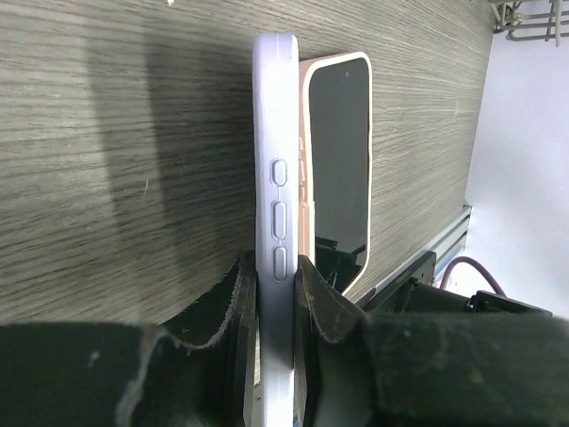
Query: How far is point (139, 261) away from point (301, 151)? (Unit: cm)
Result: 8.9 centimeters.
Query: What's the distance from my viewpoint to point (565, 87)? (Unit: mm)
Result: 487 millimeters.
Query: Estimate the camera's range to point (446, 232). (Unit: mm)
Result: 507 millimeters.
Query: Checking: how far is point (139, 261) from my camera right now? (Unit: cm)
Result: 13.3 centimeters.
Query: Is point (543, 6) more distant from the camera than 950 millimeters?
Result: No.
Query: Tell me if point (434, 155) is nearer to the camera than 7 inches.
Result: No.
